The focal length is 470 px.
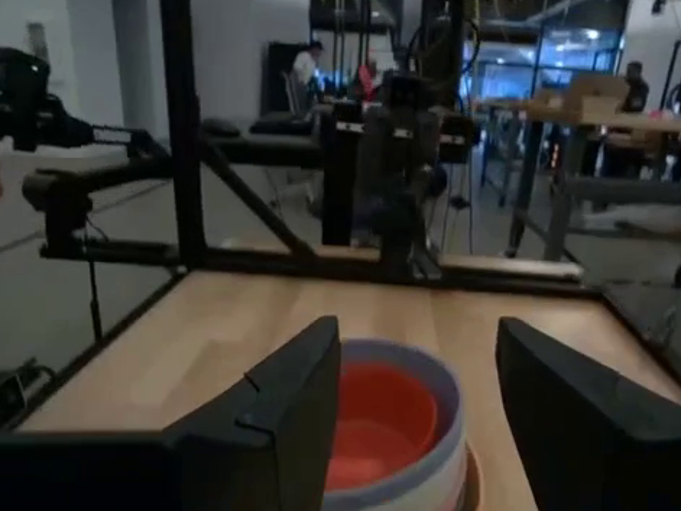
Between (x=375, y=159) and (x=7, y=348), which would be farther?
(x=7, y=348)

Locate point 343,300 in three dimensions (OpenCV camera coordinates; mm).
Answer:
(6, 73, 773)

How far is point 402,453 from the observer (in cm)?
28.4

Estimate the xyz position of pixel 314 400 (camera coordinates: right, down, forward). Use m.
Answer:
(-0.004, 0.024, 0.080)

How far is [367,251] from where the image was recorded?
0.985m

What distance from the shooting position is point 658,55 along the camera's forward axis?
15.978 ft

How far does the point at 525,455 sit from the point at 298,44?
5.567 metres

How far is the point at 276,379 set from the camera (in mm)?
75

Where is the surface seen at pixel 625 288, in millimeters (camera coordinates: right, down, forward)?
(1893, 221, 2978)

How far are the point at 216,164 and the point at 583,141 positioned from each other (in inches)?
80.26

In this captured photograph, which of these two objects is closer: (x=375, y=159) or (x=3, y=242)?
(x=375, y=159)

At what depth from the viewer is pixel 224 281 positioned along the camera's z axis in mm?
831

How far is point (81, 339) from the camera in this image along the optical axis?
643mm

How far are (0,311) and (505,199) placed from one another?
12.743ft

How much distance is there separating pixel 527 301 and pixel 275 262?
1.497 feet

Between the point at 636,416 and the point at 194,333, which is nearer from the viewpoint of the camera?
the point at 636,416

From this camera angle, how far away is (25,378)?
497mm

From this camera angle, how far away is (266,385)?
0.074 m

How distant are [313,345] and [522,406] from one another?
1.65 inches

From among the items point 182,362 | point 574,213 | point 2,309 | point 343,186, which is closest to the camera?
point 182,362

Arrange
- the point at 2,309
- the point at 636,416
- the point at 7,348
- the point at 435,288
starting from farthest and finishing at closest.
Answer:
the point at 2,309, the point at 7,348, the point at 435,288, the point at 636,416

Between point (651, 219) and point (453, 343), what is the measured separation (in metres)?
2.634

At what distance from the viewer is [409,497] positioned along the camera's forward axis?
0.224 metres
